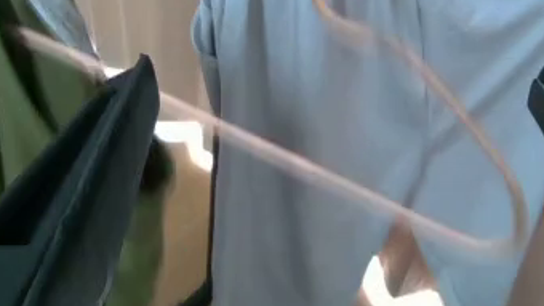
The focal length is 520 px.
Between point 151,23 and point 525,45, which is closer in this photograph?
point 525,45

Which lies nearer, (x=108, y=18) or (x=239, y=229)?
(x=239, y=229)

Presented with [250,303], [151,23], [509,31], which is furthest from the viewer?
[151,23]

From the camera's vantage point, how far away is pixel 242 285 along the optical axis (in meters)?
0.737

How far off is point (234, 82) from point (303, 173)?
0.522 ft

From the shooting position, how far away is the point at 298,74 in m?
0.481

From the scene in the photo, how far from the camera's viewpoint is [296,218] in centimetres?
65.3

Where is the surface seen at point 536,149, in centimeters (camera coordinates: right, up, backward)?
(31.8, 0.3, -59.7)

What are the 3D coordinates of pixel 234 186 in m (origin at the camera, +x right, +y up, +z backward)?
(-0.040, -0.037, -0.598)

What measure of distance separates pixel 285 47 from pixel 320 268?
0.382 meters

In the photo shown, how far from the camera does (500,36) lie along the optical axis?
1.595 feet

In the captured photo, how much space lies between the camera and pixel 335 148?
0.569 m

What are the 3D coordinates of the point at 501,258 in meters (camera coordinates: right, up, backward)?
(0.330, -0.151, -0.731)

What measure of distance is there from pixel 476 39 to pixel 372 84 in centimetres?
11.1

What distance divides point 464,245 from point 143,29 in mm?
843

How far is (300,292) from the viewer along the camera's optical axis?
0.776 meters

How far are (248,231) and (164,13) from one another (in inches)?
24.74

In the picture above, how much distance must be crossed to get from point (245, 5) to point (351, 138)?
0.209 meters

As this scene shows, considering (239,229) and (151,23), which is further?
(151,23)

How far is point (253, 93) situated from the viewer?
1.631 feet

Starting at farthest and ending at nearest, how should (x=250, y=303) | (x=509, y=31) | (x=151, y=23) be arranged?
1. (x=151, y=23)
2. (x=250, y=303)
3. (x=509, y=31)

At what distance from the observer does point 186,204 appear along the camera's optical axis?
131.6 centimetres

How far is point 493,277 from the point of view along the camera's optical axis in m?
0.763
